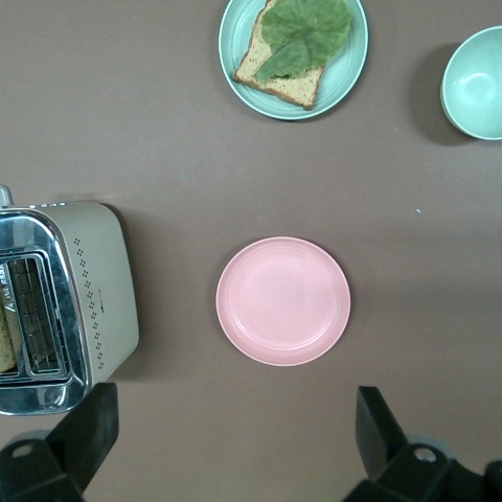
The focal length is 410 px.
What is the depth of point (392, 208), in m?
0.587
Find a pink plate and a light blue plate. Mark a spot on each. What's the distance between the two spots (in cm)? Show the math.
Pink plate: at (282, 293), depth ≈ 61.9 cm
Light blue plate: at (345, 67), depth ≈ 55.0 cm
Gap in the image plane ≈ 32.5 cm
Depth gap = 61.9 - 55.0 = 6.9 cm
Straight-line distance = √(gap in the image plane² + depth gap²) = √(32.5² + 6.9²) = 33.2 cm
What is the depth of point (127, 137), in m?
0.598
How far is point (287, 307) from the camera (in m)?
0.621
